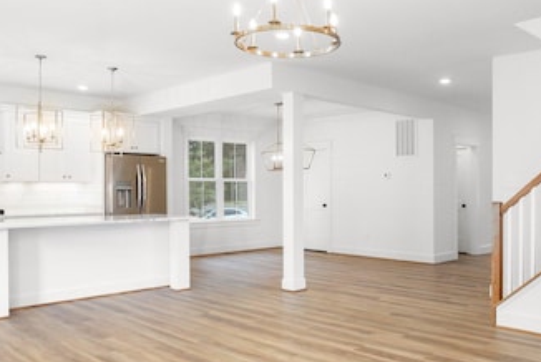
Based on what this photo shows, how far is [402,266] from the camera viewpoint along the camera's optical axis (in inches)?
341

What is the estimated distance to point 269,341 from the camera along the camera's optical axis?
4.47 m

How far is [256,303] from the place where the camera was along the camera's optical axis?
19.6ft

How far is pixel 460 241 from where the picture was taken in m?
10.2

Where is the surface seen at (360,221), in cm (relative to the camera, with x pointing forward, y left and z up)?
(1014, -176, -78)

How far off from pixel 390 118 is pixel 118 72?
190 inches

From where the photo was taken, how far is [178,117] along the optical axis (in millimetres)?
9633

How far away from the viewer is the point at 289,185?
6.70m

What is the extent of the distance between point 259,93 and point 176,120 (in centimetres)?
349

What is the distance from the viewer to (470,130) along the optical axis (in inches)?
388

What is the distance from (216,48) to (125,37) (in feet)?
3.15

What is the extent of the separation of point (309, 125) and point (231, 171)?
6.23ft

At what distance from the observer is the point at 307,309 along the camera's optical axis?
18.4ft

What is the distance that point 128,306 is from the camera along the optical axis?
590 cm

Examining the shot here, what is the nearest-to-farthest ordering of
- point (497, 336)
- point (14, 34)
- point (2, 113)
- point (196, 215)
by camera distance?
point (497, 336), point (14, 34), point (2, 113), point (196, 215)

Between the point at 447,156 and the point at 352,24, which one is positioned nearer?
the point at 352,24

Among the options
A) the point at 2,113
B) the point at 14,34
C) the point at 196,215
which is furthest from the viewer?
the point at 196,215

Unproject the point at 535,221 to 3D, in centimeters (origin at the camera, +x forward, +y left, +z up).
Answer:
(498, -257, -39)

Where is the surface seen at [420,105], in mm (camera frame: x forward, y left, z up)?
(8674, -2498, 1245)

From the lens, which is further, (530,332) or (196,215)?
(196,215)

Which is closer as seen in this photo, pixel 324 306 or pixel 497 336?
pixel 497 336

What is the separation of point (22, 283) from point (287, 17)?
3975 mm

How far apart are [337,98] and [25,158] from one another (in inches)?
183
